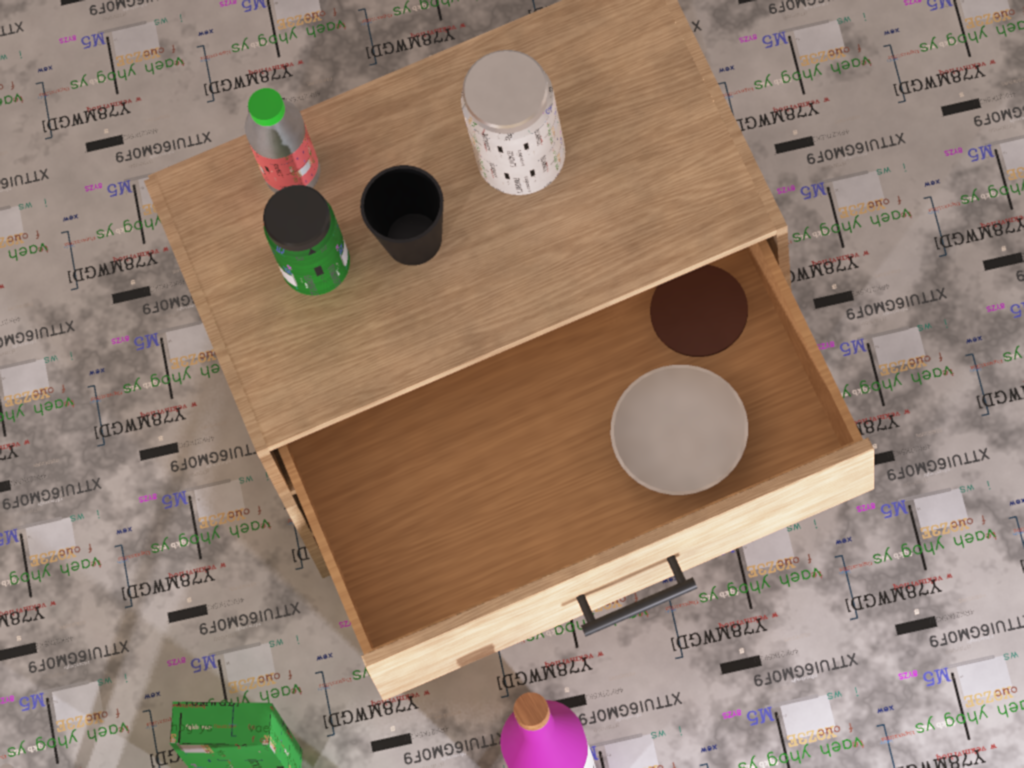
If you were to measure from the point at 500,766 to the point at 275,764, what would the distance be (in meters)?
0.226

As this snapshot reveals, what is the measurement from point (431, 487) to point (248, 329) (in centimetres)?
22.2

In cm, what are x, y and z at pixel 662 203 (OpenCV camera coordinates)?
(13.2, -15.9, 307.2)

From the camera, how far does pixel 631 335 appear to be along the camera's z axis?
10.382ft

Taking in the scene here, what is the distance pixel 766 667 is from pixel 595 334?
387 millimetres

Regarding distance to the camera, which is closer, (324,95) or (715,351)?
(715,351)

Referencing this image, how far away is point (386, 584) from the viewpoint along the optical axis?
3.108 meters

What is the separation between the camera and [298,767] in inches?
130.50

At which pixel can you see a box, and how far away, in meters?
(232,736), 3.160 meters

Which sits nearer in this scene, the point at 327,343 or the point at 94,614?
the point at 327,343

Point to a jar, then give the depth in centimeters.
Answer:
[306, 240], 296.5 centimeters

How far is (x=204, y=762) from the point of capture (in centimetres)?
322.9

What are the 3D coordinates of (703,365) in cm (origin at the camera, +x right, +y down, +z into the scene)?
(17.2, -1.7, 314.8)

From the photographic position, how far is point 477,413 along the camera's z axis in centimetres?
315.4

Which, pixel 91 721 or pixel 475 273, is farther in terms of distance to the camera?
pixel 91 721

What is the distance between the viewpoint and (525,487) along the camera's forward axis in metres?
3.126

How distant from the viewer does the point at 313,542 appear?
329.2 centimetres

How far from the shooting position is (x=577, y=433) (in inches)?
123.54

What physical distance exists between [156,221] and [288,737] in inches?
23.13
